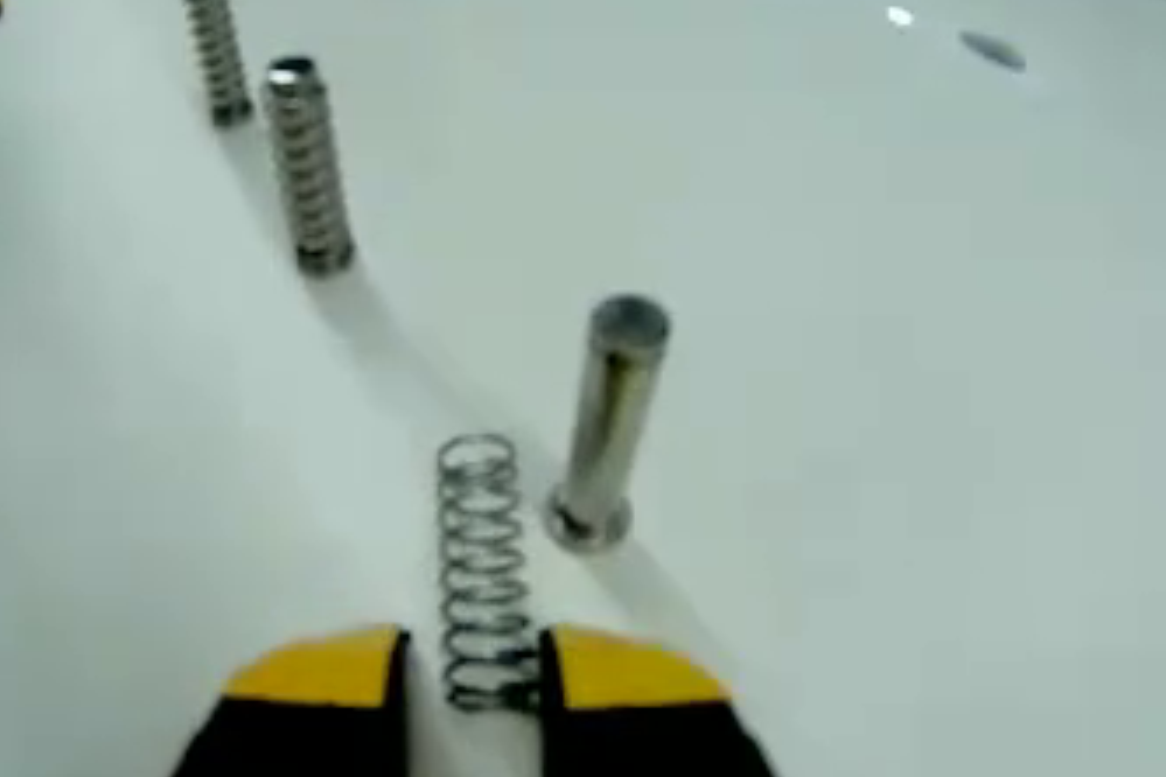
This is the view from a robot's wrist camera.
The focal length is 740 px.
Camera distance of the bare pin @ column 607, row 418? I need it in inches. ~4.2 in
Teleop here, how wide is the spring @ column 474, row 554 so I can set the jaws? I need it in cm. ~1.6 cm
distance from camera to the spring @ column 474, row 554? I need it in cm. ~13.3 cm
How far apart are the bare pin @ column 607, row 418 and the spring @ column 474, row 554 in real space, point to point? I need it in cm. ~4.5 cm
